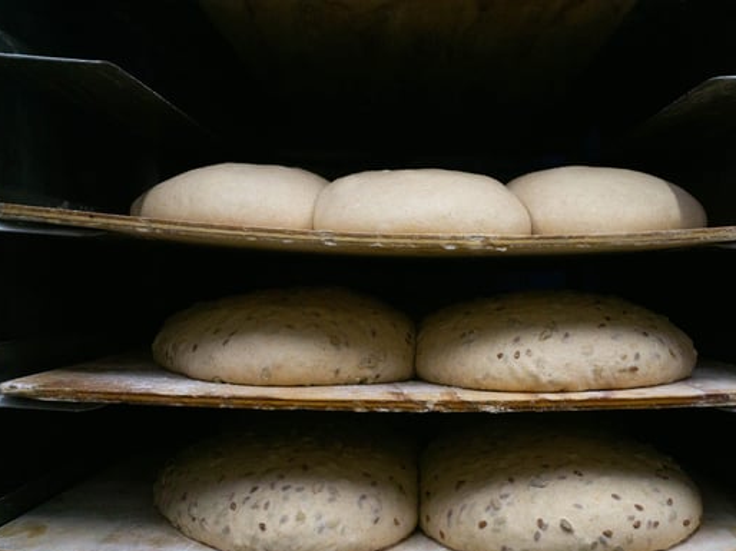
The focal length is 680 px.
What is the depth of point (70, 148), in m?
0.59
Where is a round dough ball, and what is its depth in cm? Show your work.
Position in the image: (553, 494)
Edge pixels: (421, 485), (699, 505)
Span in pixels = sqrt((699 - 421)^2 + (505 - 485)^2) = 279 px
Actual span: about 20.2 cm
Depth = focal length * actual span / span in pixels = 680 * 20.2 / 279 = 49.2 cm
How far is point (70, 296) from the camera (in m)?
0.59
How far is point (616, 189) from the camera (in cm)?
53.1
